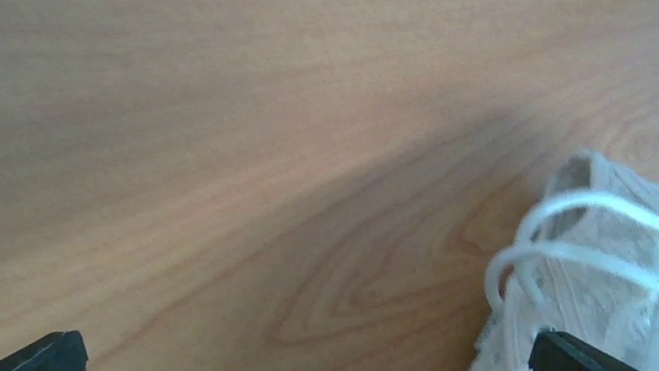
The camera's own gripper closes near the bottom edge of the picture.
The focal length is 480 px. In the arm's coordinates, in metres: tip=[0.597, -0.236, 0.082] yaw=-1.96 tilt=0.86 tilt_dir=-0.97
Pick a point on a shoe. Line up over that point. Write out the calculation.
Shoe: pixel (601, 259)
Spot straight below the gripper: (199, 344)
Error right in the image ≈ 0.122 m
Error up in the image ≈ 0.026 m
Image right, in the arm's axes = (cos(yaw), sin(yaw)) = (cos(-1.96), sin(-1.96)) = (-0.379, -0.925)
Image up, in the arm's axes = (-sin(yaw), cos(yaw)) = (0.925, -0.379)
Move = error right × image right + error up × image up = 0.122 × (-0.379, -0.925) + 0.026 × (0.925, -0.379) = (-0.022, -0.123) m
Goal = tip + move = (0.597, -0.236) + (-0.022, -0.123) = (0.575, -0.359) m
Distance to move = √((-0.022)² + (-0.123)²) = 0.125 m
Already lined up (within 0.02 m)? 0.125 ≥ 0.02, so no
